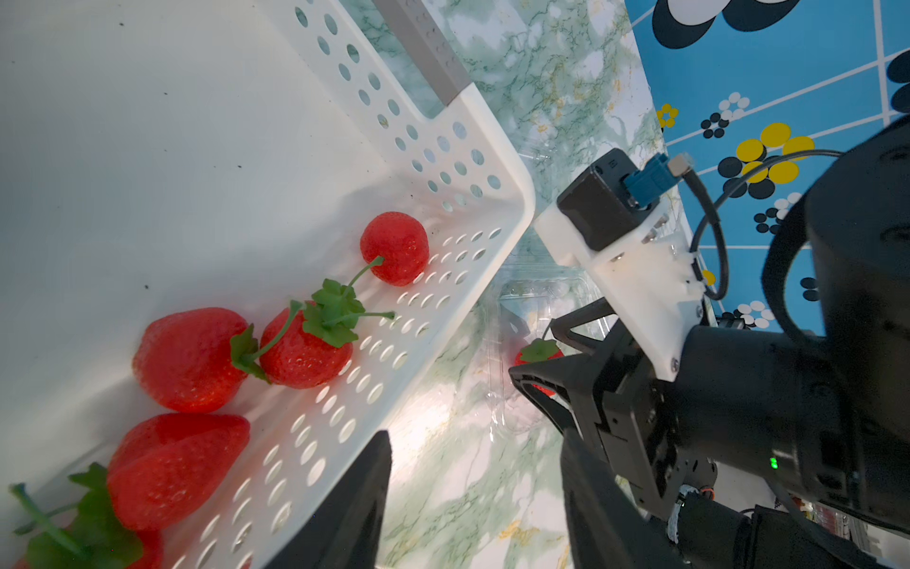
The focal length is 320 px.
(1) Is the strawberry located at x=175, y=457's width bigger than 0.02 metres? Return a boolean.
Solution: True
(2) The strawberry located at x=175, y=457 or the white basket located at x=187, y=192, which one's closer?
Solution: strawberry
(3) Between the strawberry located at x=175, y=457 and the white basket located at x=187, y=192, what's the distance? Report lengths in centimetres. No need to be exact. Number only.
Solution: 11
